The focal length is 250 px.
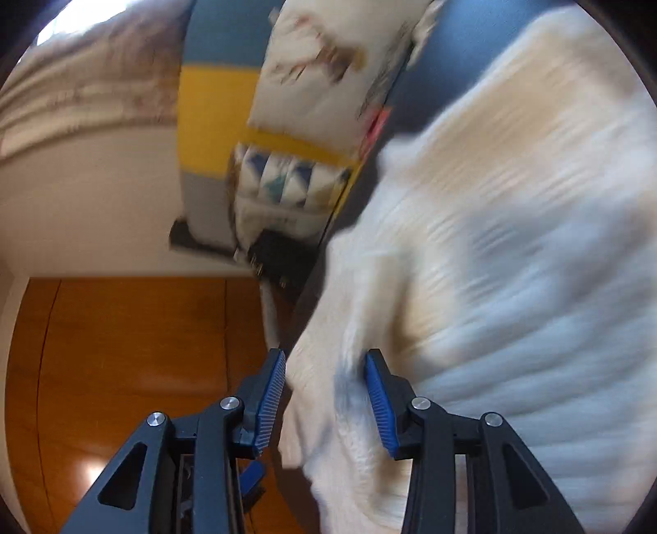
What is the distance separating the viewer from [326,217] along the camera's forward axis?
0.760m

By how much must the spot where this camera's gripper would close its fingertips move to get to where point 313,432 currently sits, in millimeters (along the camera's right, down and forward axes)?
(-12, 150, 160)

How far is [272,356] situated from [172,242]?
125.8 cm

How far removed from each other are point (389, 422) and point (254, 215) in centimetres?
76.8

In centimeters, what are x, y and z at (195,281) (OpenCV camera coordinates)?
(-83.3, -4.2, 151.8)

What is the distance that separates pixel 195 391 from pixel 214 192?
99.3cm

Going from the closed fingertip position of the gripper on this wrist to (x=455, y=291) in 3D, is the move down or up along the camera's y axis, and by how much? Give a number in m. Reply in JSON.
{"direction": "up", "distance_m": 0.035}

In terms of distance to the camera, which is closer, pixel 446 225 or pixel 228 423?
pixel 228 423

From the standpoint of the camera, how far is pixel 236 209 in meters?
0.770

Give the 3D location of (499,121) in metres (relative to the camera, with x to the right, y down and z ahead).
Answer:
(0.070, -0.066, 0.065)

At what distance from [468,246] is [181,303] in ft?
5.287

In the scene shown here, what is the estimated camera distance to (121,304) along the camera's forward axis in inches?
48.44

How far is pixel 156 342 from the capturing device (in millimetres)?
1206

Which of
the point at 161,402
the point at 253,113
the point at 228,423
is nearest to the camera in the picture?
the point at 228,423

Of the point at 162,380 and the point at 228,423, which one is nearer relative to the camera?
the point at 228,423

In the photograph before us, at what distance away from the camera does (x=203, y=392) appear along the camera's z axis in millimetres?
1155

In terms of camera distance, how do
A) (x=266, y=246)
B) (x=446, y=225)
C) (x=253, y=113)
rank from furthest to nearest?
(x=266, y=246) → (x=253, y=113) → (x=446, y=225)

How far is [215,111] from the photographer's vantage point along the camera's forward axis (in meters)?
0.564

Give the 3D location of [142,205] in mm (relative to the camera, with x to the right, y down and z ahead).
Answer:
(-910, -417, 996)

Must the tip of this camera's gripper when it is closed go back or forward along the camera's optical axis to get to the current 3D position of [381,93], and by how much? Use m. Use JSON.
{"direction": "forward", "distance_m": 0.299}

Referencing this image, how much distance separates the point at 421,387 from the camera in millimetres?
122

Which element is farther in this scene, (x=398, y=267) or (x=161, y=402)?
(x=161, y=402)

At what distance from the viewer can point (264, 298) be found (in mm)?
1006

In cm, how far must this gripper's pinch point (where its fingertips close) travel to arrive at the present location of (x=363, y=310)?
3.2

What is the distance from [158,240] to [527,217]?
1.548 m

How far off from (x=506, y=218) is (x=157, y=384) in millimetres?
1484

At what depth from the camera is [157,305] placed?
1327 millimetres
